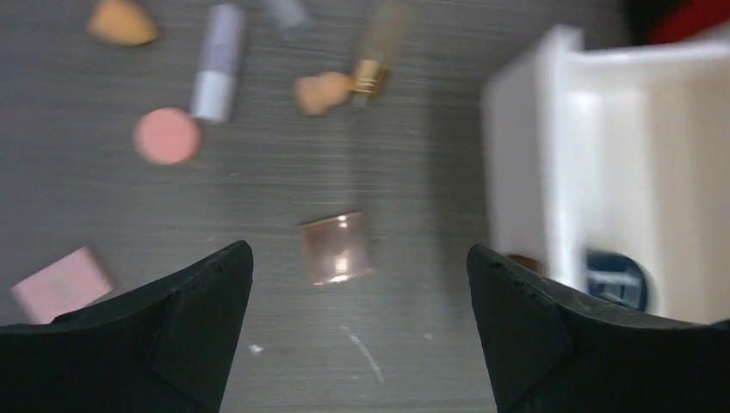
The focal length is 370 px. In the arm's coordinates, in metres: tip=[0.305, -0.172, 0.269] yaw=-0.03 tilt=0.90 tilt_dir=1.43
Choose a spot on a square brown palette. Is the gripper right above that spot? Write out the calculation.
Square brown palette: pixel (337, 248)
Spot straight below the gripper: (328, 229)
Offset right in the image: about 0.009 m
Offset up in the image: about -0.020 m
Image right, in the arm's axes = (cos(yaw), sin(yaw)) = (cos(-0.03), sin(-0.03)) = (1.000, -0.030)
Image up, in the arm's axes = (-sin(yaw), cos(yaw)) = (0.030, 1.000)
Move = offset right * image right + offset up * image up = 0.009 * (1.000, -0.030) + (-0.020) * (0.030, 1.000) = (0.008, -0.020) m
New position = tip + move = (0.305, -0.172) + (0.008, -0.020) = (0.313, -0.192) m
Distance to move = sqrt(0.008^2 + (-0.020)^2) = 0.022 m
Lined up (within 0.02 m)? 0.022 >= 0.02, so no
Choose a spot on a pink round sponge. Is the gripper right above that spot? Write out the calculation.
Pink round sponge: pixel (166, 135)
Spot straight below the gripper: (328, 229)
Offset right in the image: about -0.162 m
Offset up in the image: about 0.094 m
Image right, in the arm's axes = (cos(yaw), sin(yaw)) = (cos(-0.03), sin(-0.03)) = (1.000, -0.030)
Image up, in the arm's axes = (-sin(yaw), cos(yaw)) = (0.030, 1.000)
Move = offset right * image right + offset up * image up = -0.162 * (1.000, -0.030) + 0.094 * (0.030, 1.000) = (-0.159, 0.099) m
New position = tip + move = (0.305, -0.172) + (-0.159, 0.099) = (0.146, -0.073) m
Distance to move = sqrt((-0.159)^2 + 0.099^2) = 0.187 m
Lined up (within 0.02 m)? 0.187 >= 0.02, so no
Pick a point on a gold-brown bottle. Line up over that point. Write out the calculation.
Gold-brown bottle: pixel (374, 51)
Spot straight below the gripper: (328, 229)
Offset right in the image: about 0.046 m
Offset up in the image: about 0.190 m
Image right, in the arm's axes = (cos(yaw), sin(yaw)) = (cos(-0.03), sin(-0.03)) = (1.000, -0.030)
Image up, in the arm's axes = (-sin(yaw), cos(yaw)) = (0.030, 1.000)
Move = offset right * image right + offset up * image up = 0.046 * (1.000, -0.030) + 0.190 * (0.030, 1.000) = (0.052, 0.189) m
New position = tip + move = (0.305, -0.172) + (0.052, 0.189) = (0.357, 0.017) m
Distance to move = sqrt(0.052^2 + 0.189^2) = 0.196 m
Already lined up (within 0.02 m)? 0.196 >= 0.02, so no
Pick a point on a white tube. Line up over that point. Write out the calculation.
White tube: pixel (215, 72)
Spot straight below the gripper: (328, 229)
Offset right in the image: about -0.112 m
Offset up in the image: about 0.155 m
Image right, in the arm's axes = (cos(yaw), sin(yaw)) = (cos(-0.03), sin(-0.03)) = (1.000, -0.030)
Image up, in the arm's axes = (-sin(yaw), cos(yaw)) = (0.030, 1.000)
Move = offset right * image right + offset up * image up = -0.112 * (1.000, -0.030) + 0.155 * (0.030, 1.000) = (-0.107, 0.158) m
New position = tip + move = (0.305, -0.172) + (-0.107, 0.158) = (0.198, -0.014) m
Distance to move = sqrt((-0.107)^2 + 0.158^2) = 0.191 m
Already lined up (within 0.02 m)? 0.191 >= 0.02, so no
